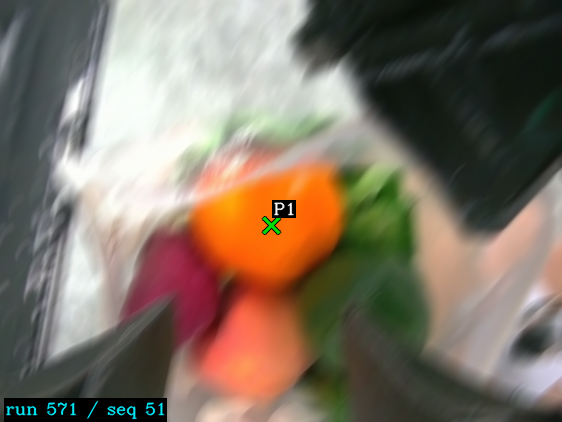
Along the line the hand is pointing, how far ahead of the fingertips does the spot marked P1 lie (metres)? 0.066m
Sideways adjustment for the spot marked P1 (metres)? right by 0.005m
